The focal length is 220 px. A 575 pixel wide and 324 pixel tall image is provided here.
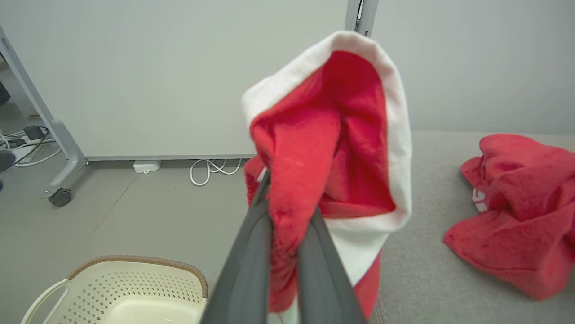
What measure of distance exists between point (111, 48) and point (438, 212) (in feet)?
2.814

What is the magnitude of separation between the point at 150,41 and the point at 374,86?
72.3 centimetres

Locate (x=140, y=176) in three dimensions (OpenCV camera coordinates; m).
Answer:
(-0.576, 0.066, 0.863)

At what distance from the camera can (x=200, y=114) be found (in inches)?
29.16

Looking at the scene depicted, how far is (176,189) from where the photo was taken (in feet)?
2.662

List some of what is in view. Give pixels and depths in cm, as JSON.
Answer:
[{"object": "basket", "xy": [134, 259], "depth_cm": 44.9}]

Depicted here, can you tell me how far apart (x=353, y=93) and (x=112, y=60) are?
798 millimetres

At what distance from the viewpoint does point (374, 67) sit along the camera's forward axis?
8.4 centimetres

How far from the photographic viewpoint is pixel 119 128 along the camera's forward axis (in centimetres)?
76.5

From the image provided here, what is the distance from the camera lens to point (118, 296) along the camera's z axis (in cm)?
49.4

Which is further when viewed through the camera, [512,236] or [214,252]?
[214,252]

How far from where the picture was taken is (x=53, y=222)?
2.245ft

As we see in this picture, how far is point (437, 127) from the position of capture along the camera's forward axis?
791 millimetres

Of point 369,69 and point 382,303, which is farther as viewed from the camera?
point 382,303

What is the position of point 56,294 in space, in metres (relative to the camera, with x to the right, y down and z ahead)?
(-0.439, 0.257, 0.389)

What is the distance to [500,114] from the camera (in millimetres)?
763

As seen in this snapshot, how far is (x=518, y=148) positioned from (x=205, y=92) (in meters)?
0.720

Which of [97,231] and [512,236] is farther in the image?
[97,231]
